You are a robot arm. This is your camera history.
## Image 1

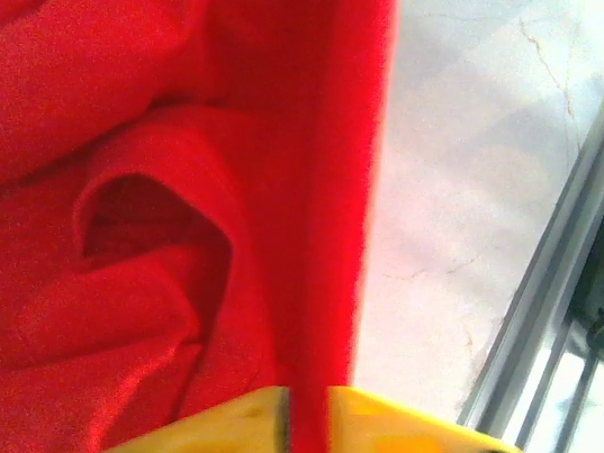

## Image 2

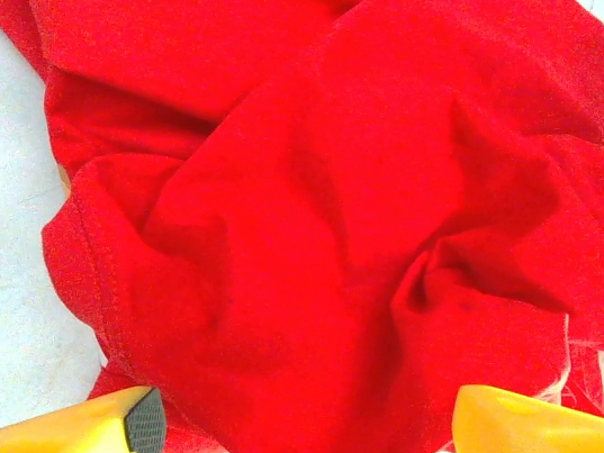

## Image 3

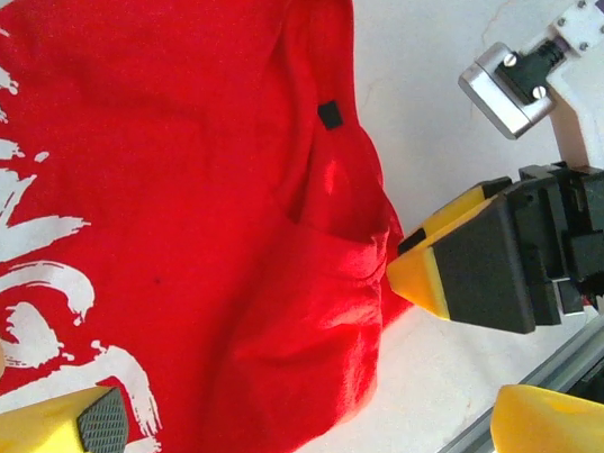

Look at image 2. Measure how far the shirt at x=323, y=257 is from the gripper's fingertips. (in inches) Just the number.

2.9

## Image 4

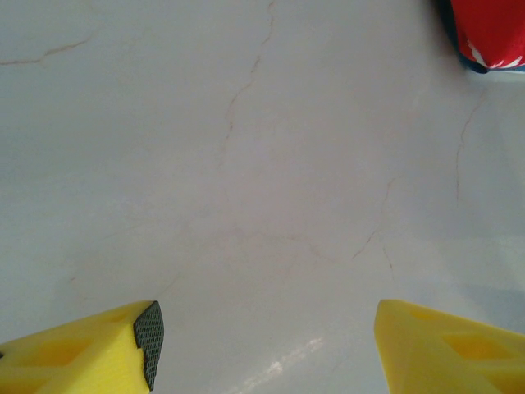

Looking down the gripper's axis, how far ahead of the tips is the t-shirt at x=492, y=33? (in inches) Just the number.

11.4

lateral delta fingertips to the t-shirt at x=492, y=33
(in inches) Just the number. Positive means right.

8.8

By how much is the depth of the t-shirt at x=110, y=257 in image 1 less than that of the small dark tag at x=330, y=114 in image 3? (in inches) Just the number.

3.5

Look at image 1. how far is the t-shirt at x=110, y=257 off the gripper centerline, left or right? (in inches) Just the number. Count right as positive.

-2.9

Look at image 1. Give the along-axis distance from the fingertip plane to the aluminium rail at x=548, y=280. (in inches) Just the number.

6.7

